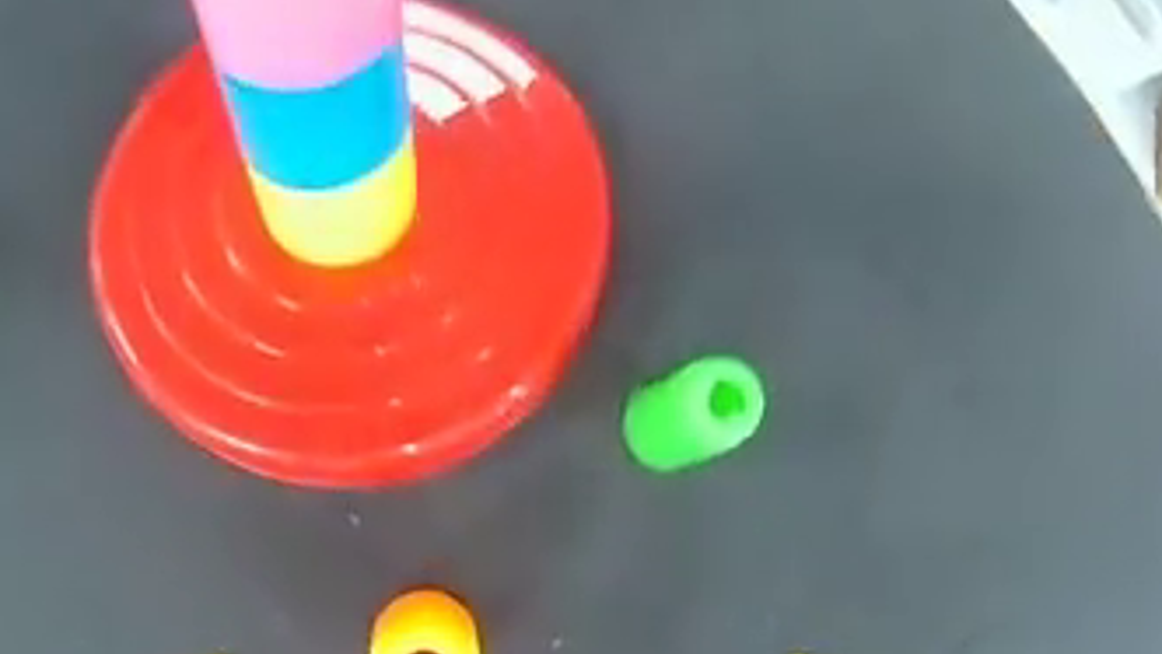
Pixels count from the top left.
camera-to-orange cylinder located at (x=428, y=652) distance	176 millimetres
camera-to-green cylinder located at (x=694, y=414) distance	186 millimetres
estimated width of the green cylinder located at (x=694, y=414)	25 millimetres
